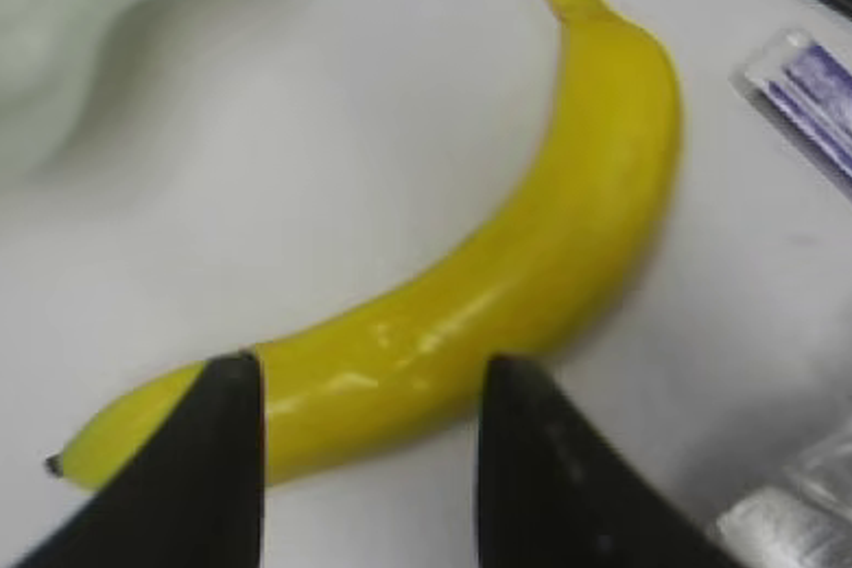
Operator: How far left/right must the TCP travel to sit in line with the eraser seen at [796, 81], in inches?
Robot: right by 4.4 in
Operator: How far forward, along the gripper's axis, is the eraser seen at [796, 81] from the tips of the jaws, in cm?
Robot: 15.9 cm
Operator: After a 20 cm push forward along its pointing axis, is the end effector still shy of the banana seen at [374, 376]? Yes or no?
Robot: no
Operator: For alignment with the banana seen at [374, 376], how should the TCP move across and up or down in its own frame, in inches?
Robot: right by 0.2 in; down by 2.6 in
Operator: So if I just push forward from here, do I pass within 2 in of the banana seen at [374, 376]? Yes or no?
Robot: no
